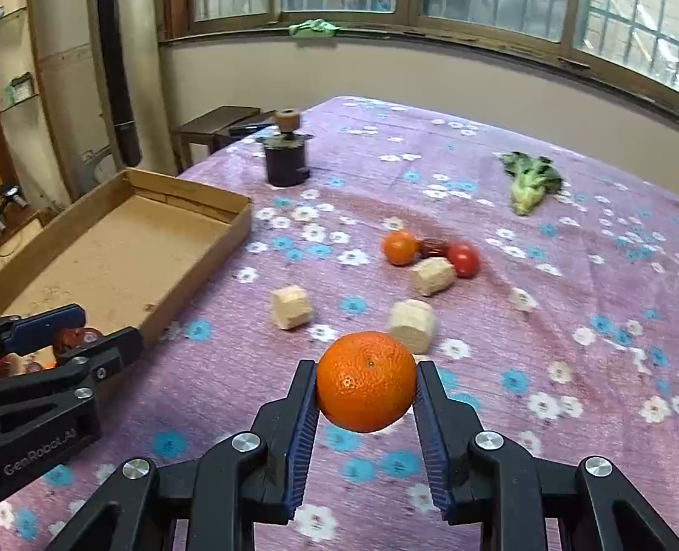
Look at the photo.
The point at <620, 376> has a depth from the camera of 23.1 centimetres.
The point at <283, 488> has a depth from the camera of 6.7 centimetres.
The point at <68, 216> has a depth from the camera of 34.2 centimetres.
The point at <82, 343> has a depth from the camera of 15.2 centimetres.
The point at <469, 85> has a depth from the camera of 114.9 centimetres.
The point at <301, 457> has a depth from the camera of 8.0 centimetres.
